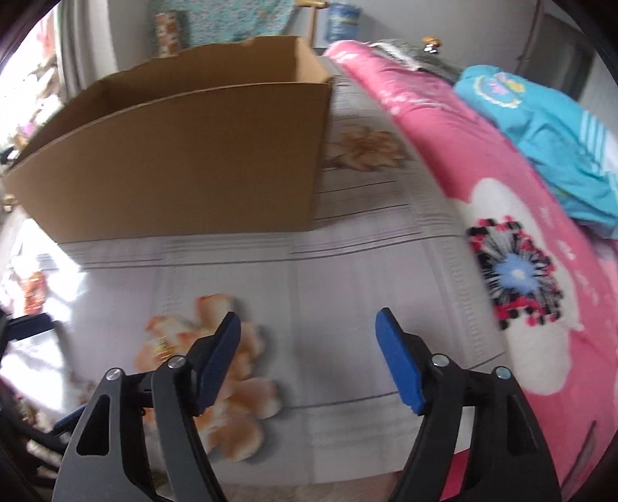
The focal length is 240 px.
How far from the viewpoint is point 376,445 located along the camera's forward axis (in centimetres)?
9.7

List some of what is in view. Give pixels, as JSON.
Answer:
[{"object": "blue garment", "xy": [541, 128]}, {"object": "pink flowered blanket", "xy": [522, 270]}]

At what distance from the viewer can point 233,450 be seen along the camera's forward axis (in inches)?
3.66

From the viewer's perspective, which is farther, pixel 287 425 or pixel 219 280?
pixel 219 280

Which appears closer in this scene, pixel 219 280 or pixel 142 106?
pixel 142 106

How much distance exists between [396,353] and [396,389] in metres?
0.045

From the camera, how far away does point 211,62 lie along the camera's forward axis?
0.666 feet

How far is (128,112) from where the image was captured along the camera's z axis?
6.9 cm

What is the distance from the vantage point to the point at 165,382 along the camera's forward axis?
0.060 m

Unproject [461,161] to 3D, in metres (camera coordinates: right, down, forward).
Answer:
(0.175, -0.106, 0.211)

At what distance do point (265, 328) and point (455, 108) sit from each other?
51.0 centimetres

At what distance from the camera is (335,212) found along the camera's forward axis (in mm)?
180

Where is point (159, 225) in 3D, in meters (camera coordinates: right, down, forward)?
(-0.107, -0.022, 0.148)

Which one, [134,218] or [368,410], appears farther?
[134,218]

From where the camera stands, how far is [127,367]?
0.108 meters

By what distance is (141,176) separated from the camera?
0.105 metres

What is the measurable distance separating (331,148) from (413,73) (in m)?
0.455

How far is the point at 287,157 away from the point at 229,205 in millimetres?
50
